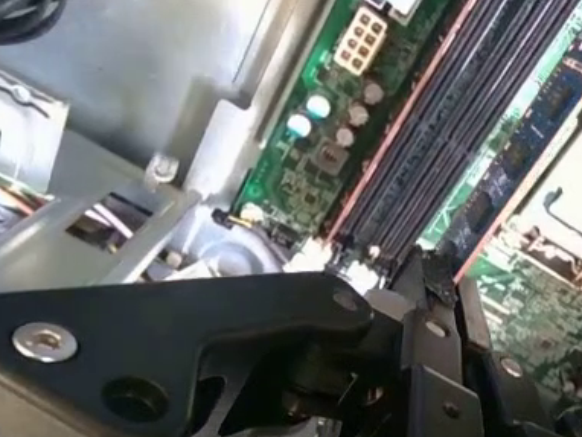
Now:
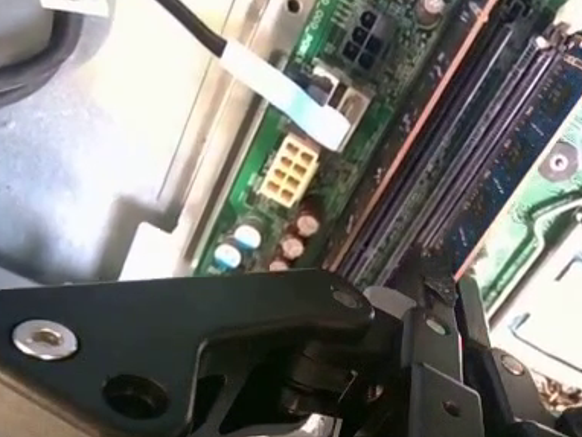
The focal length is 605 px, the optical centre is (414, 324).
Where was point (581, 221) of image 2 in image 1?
out of view
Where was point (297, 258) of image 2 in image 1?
[362, 125]
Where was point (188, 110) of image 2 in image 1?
out of view
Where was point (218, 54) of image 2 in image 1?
out of view
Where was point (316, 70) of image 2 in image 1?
out of view
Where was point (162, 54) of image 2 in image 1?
out of view
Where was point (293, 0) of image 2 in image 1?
out of view
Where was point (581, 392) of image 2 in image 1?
out of view
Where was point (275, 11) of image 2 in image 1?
out of view
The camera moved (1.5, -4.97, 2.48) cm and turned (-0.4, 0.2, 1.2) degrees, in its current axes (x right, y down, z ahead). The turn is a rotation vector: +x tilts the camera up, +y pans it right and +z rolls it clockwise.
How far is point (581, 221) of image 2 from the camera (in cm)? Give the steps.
Same point in image 1: out of view, so can't triangulate
Depth ≈ 18.6 cm
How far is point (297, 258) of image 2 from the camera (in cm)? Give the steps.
Same point in image 1: (362, 125)
Lens distortion: small
With the camera's turn undone = (362, 125) rotated by (0.4, -0.2, -1.2) degrees = (356, 121)
Disparity in y = 121 − 258 = -137 px
Pixels from centre = 121 − 324 = -203 px
Depth = (focal length × move down − pixels from centre × move ahead) ÷ disparity = (605 × (-4.97) − (-203) × 2.48) ÷ (-137) = (-3006.85 − (-503.44)) ÷ (-137) = -2503.41 ÷ (-137) = 18.3 cm
